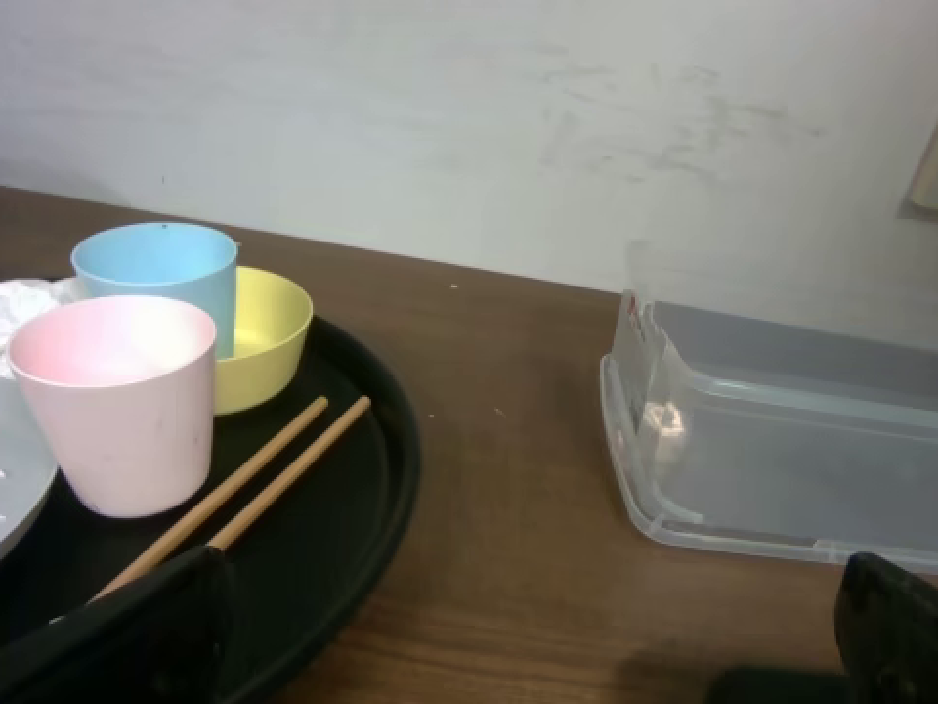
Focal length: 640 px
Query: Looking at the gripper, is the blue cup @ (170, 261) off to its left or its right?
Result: Left.
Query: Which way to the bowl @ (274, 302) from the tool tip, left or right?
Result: Left.
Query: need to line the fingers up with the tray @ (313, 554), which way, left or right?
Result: Left.
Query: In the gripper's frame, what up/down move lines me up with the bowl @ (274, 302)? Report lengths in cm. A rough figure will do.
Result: 7 cm down.
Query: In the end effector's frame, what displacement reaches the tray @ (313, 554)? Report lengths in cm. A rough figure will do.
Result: 10 cm left, 14 cm down, 15 cm forward.
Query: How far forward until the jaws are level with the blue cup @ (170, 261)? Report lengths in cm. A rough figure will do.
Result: Roughly 28 cm.
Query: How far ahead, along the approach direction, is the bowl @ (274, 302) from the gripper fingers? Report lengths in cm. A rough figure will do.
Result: Roughly 32 cm.
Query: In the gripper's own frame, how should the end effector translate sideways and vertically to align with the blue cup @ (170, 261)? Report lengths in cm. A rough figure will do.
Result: 21 cm left, 3 cm down.
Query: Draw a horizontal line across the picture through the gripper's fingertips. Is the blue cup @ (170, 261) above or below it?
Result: Above.
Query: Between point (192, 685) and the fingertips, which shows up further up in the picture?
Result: The fingertips.
